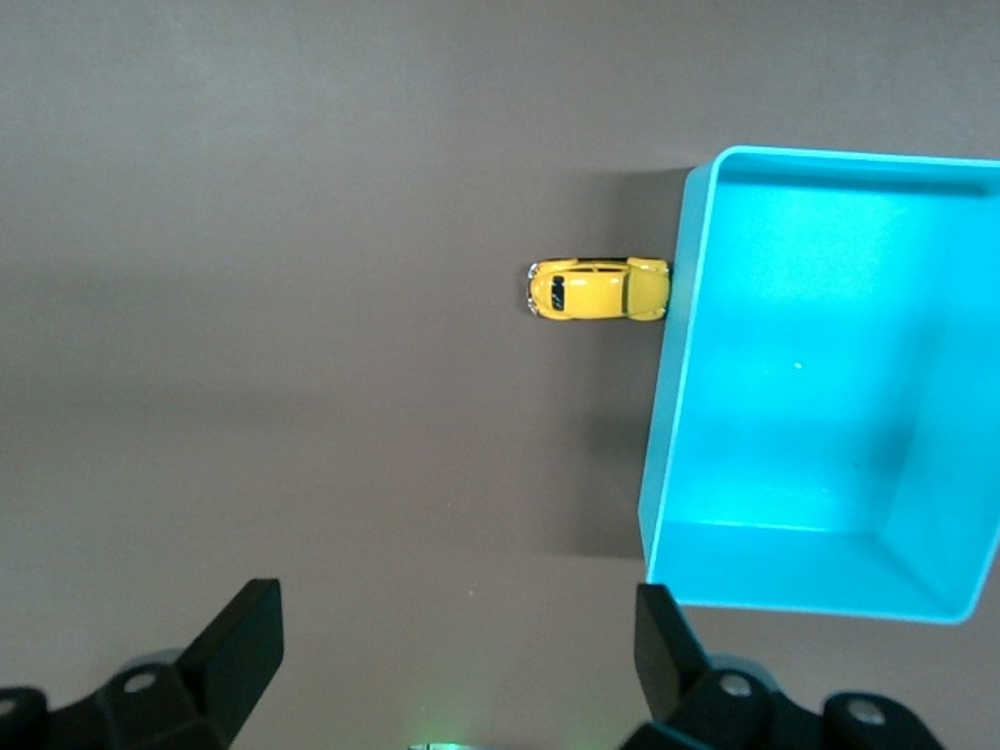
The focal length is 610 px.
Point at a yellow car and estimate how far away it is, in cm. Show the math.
Pixel: (574, 288)
Edge pixels: (599, 260), (599, 317)
Apparent size = 317 − 260 = 57 px
True size ≈ 4.4 cm
Depth = focal length × true size ÷ apparent size = 610 × 4.4 ÷ 57 = 47.1 cm
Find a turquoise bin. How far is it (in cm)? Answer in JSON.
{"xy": [821, 477], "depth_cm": 51.6}
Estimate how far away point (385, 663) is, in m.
0.60
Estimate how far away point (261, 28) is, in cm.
42.3
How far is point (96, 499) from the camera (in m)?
0.55
